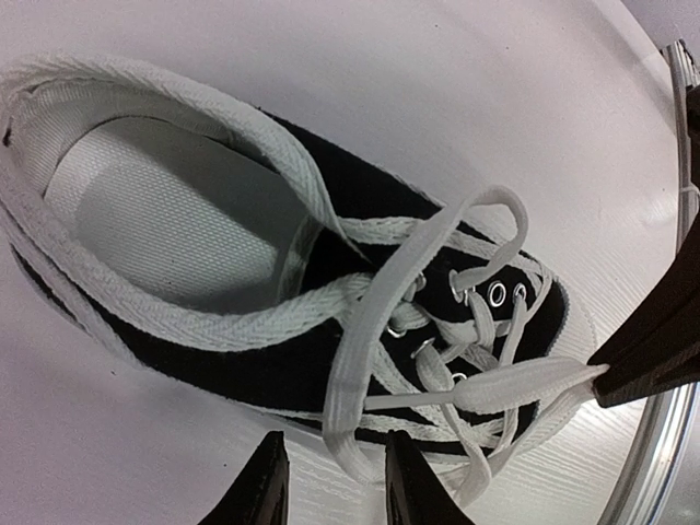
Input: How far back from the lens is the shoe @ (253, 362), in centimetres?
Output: 8.3 cm
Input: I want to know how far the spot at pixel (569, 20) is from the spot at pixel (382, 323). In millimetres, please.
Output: 351 mm
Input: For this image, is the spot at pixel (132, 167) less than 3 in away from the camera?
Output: no
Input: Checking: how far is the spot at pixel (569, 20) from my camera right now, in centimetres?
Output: 25.0 cm
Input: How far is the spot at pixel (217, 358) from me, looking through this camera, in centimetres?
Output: 8.0 cm
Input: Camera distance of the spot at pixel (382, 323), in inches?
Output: 3.2 in
